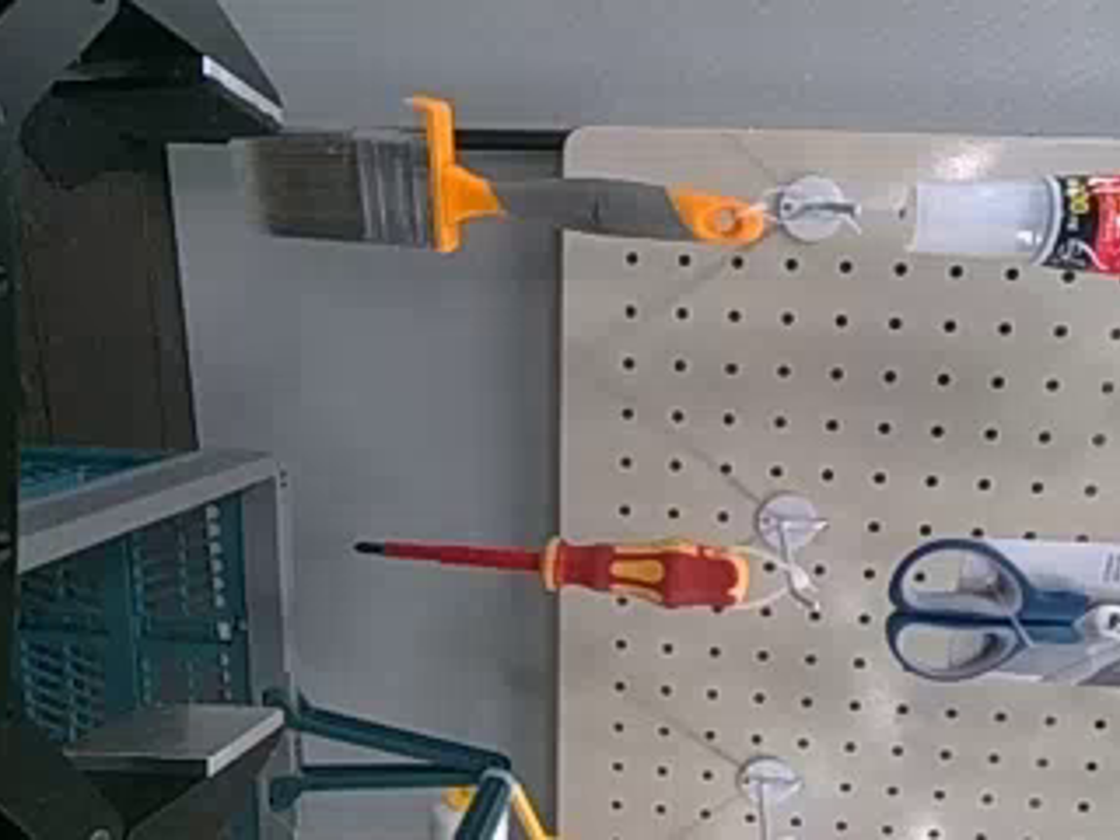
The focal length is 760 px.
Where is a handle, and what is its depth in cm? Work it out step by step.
Location: (596, 204)
Endpoints: (494, 194), (765, 224)
Size in pixels = sqrt((765 - 494)^2 + (224 - 194)^2) = 273 px
Actual size ≈ 12.9 cm
Depth = focal length * actual size / size in pixels = 760 * 12.9 / 273 = 35.9 cm
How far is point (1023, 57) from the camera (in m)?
0.414
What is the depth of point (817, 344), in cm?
41.4
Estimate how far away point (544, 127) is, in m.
0.443
